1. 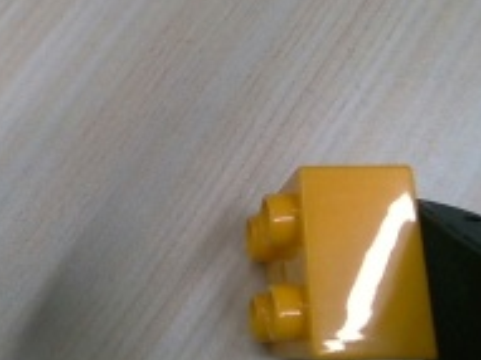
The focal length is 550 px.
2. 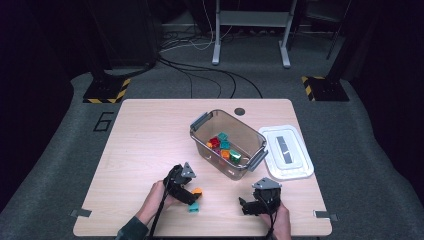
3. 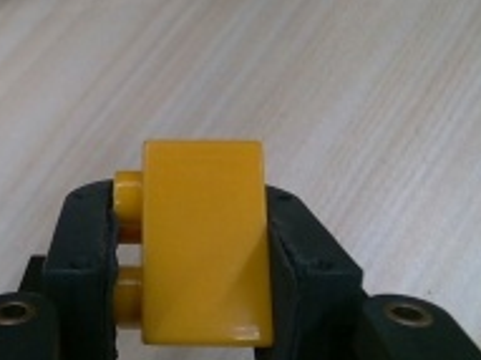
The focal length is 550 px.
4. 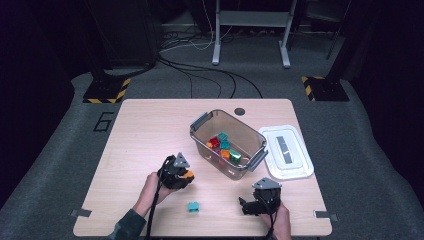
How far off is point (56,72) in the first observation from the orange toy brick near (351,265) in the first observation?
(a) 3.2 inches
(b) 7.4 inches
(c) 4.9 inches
a
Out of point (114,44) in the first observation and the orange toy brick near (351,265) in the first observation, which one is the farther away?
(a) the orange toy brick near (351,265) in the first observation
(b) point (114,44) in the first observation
b
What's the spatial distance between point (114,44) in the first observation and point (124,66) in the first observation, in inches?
0.3 inches
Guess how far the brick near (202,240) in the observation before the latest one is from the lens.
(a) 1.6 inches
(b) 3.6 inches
b
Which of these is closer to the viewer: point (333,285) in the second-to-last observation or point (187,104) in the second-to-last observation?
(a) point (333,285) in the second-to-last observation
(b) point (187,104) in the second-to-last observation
a
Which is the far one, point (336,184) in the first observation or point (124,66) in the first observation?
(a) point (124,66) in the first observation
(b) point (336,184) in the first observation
a
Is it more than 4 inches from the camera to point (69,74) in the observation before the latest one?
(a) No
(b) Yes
b
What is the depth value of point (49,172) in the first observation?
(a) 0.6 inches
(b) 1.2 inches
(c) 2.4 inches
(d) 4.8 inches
d
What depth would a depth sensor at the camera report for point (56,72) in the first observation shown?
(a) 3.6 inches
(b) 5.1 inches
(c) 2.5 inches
b
